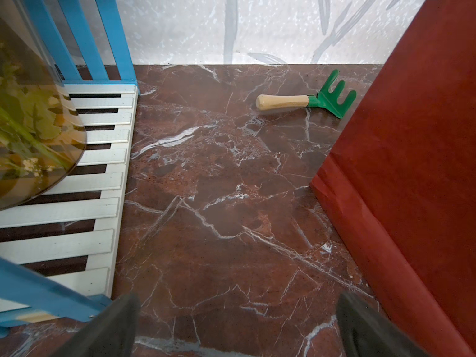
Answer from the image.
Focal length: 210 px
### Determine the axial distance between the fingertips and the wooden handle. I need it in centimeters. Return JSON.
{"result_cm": 27.4}

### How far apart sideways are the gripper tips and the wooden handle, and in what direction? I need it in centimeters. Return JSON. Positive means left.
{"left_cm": -4.8}

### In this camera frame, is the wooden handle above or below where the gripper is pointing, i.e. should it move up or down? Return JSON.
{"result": "up"}

